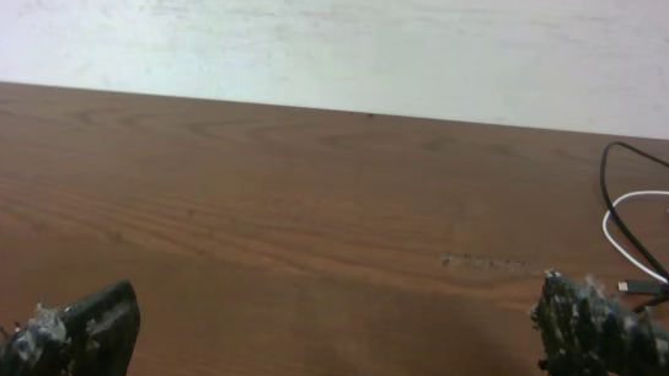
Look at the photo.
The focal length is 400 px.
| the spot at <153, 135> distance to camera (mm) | 552 |
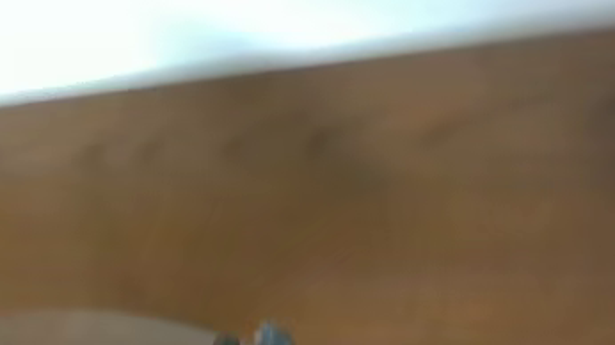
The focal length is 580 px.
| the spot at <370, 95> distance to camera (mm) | 561 |
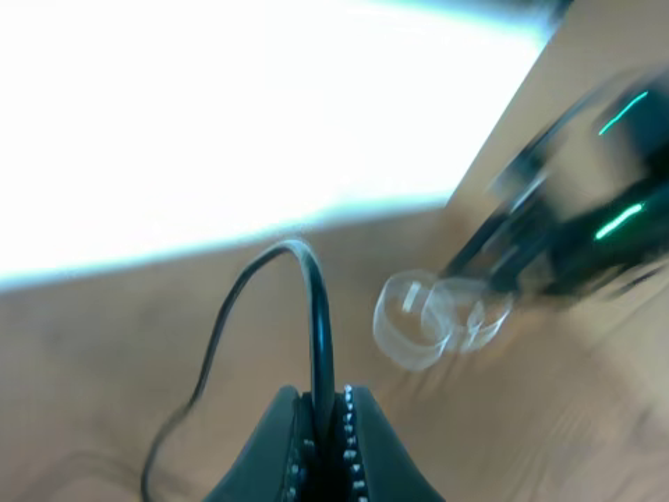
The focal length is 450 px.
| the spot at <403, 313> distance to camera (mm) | 677 |
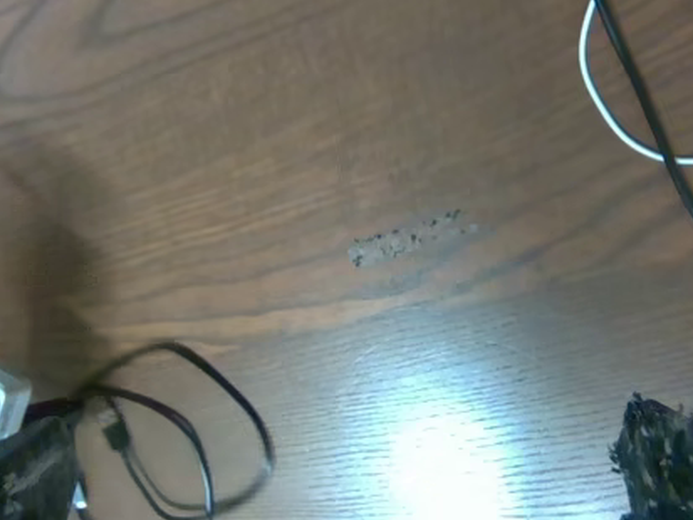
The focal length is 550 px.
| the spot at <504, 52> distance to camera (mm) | 304 |
